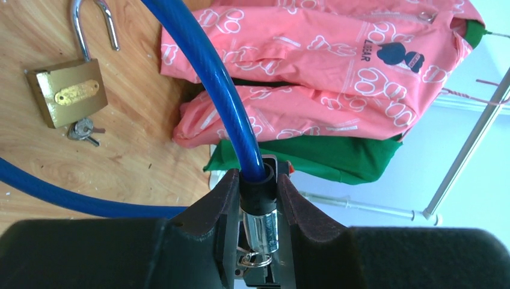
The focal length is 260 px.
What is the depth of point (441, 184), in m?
0.55
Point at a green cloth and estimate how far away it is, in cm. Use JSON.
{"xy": [346, 159], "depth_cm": 40.0}
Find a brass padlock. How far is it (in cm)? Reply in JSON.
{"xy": [66, 83], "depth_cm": 23.1}
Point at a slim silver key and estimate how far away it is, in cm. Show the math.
Location: (80, 132)
Edge pixels: (83, 139), (89, 119)
Apparent size = √((89 − 83)² + (139 − 119)²) = 21 px
True size ≈ 2.2 cm
Distance from the camera = focal length × true size ÷ apparent size = 260 × 2.2 ÷ 21 = 27.2 cm
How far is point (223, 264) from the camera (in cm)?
8.0
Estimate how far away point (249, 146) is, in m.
0.12
